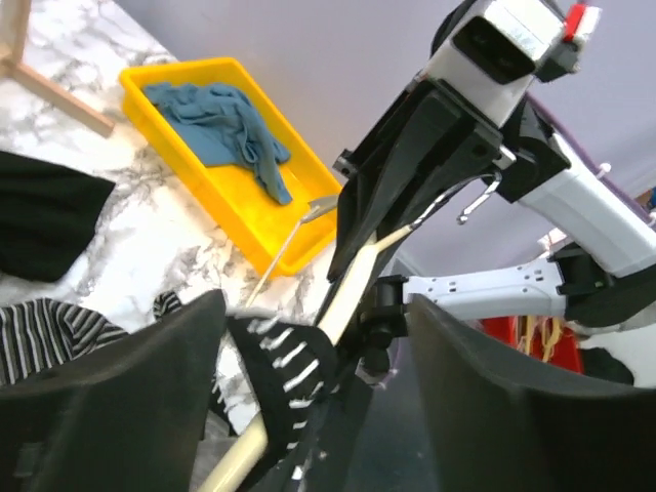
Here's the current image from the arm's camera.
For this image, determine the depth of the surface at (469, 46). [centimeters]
About 21.0 cm.
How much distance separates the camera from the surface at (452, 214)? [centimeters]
About 82.2 cm.
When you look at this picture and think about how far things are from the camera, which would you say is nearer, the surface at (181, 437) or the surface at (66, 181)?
The surface at (181, 437).
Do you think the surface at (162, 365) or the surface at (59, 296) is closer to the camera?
The surface at (162, 365).
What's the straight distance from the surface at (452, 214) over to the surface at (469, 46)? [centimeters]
About 63.8 cm.
